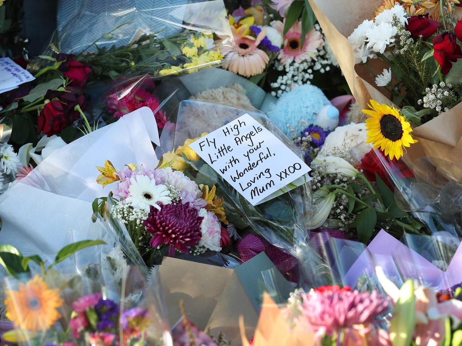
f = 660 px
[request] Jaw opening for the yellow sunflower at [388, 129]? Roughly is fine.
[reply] approximately 11 cm
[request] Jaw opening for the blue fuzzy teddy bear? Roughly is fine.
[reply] approximately 11 cm
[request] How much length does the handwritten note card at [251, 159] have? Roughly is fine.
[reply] approximately 18 cm
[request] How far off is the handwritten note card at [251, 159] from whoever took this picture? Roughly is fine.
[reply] approximately 110 cm
